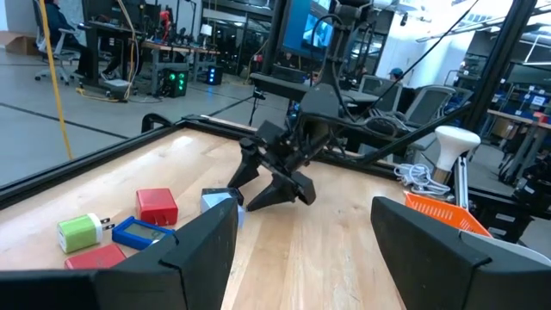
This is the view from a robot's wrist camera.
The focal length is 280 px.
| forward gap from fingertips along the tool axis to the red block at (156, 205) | 8.9 in |
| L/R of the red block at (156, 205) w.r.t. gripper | left |
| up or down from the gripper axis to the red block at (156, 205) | down |
